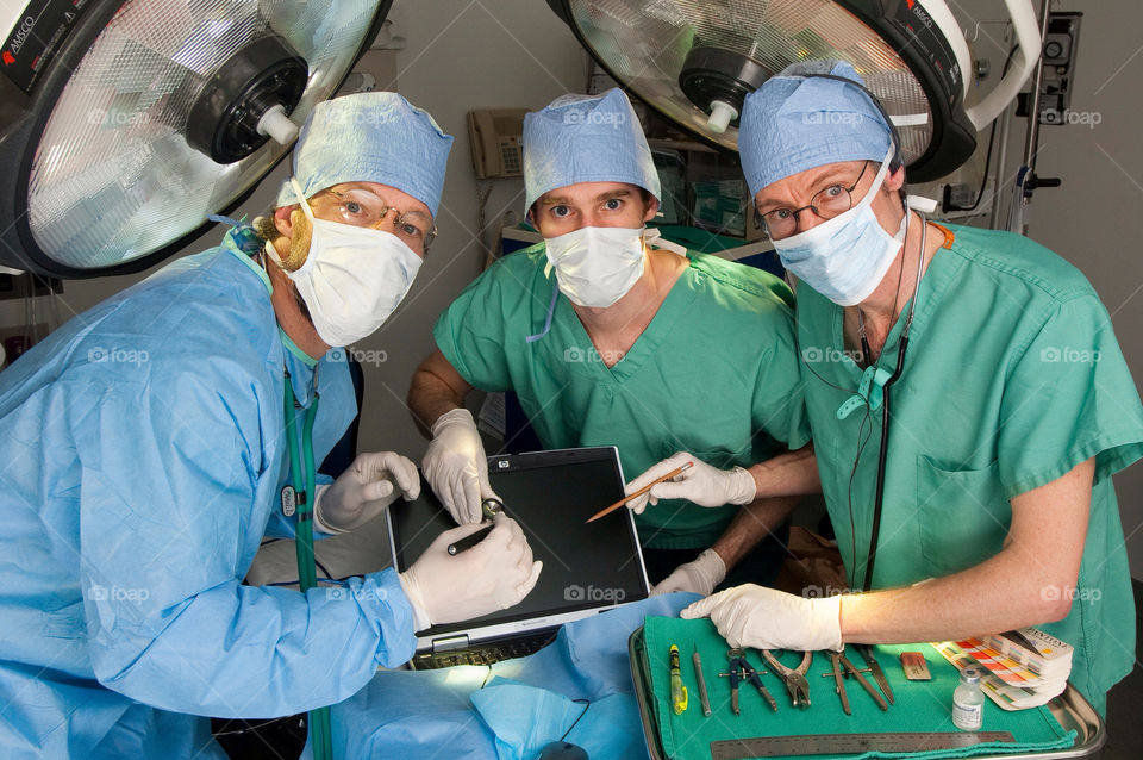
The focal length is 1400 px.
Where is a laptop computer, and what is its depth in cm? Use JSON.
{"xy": [550, 537], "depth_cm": 196.5}
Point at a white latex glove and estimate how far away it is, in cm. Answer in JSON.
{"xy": [772, 618], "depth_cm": 174.9}
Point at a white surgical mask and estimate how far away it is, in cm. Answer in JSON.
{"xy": [351, 276], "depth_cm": 185.9}
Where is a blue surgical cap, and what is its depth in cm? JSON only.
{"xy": [370, 148], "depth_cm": 186.6}
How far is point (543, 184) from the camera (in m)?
2.112
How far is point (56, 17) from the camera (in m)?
1.380
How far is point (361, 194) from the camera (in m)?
1.868
